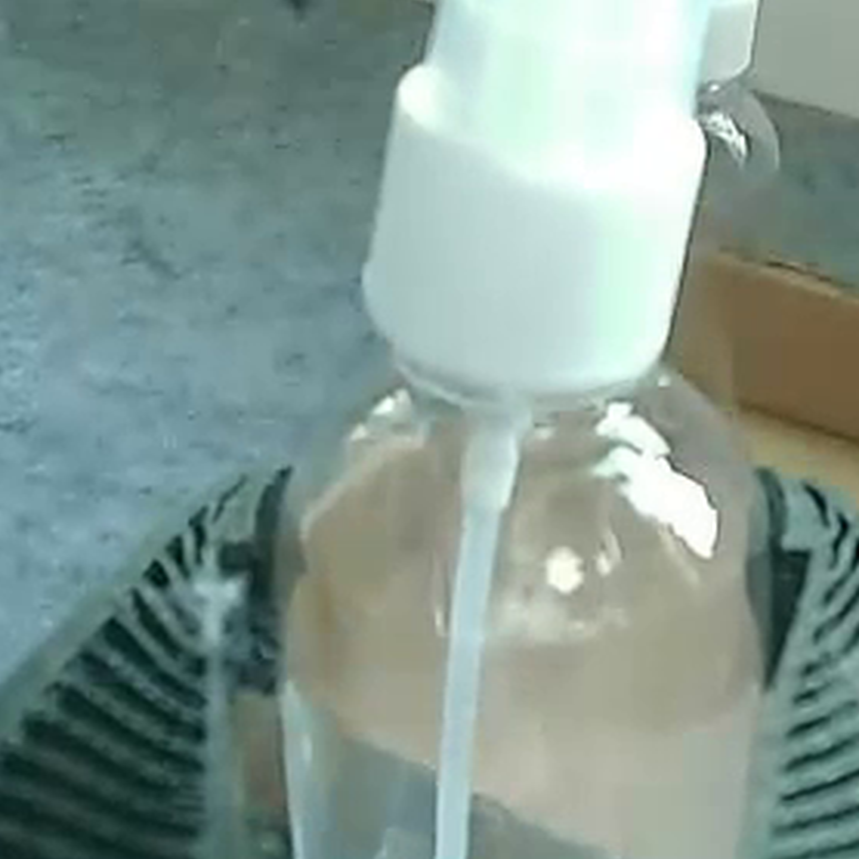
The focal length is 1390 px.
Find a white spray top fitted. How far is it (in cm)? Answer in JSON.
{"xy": [545, 159], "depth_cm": 8.6}
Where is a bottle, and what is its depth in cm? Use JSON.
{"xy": [523, 548], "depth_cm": 9.7}
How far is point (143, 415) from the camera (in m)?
0.331
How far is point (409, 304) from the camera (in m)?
0.093
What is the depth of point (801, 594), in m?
0.102
